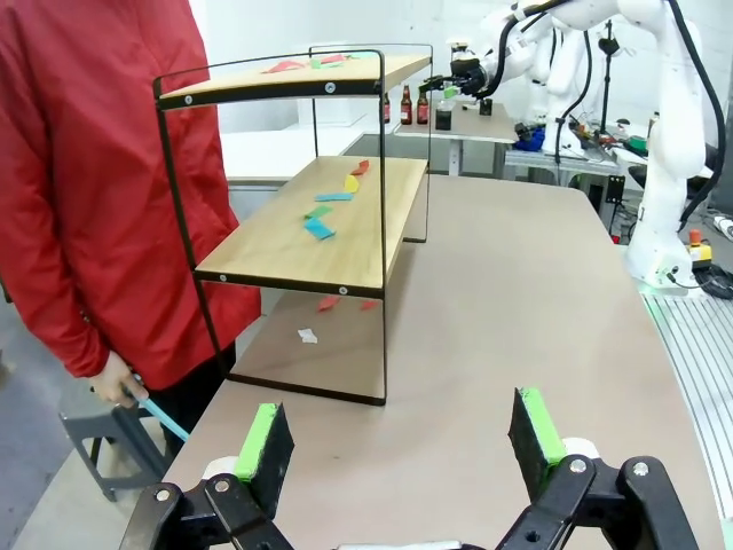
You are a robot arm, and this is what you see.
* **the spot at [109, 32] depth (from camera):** 16 inches
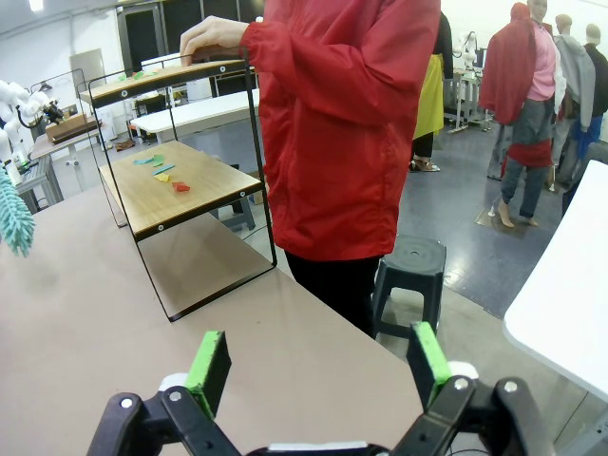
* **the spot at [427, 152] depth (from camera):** 117 inches
